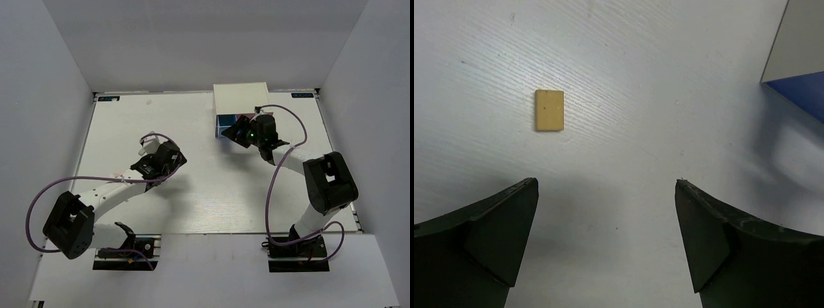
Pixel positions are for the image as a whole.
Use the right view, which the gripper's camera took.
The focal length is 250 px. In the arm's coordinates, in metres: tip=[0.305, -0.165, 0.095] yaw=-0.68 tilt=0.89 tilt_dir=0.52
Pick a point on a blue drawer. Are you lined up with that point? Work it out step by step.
Blue drawer: at (798, 90)
Spot straight below the gripper: (570, 169)
Gap right in the image ≈ 0.257 m
Gap up in the image ≈ 0.083 m
Image right, in the arm's axes = (cos(yaw), sin(yaw)) = (cos(-0.68), sin(-0.68)) = (0.778, -0.629)
Image up, in the arm's axes = (-sin(yaw), cos(yaw)) = (0.629, 0.778)
Move = gap right · image right + gap up · image up = 0.257 · (0.778, -0.629) + 0.083 · (0.629, 0.778) = (0.252, -0.097) m
New position = tip + move = (0.305, -0.165) + (0.252, -0.097) = (0.557, -0.262) m
Distance to move = √(0.252² + (-0.097)²) = 0.270 m
Lined up (within 0.02 m)? 0.270 ≥ 0.02, so no
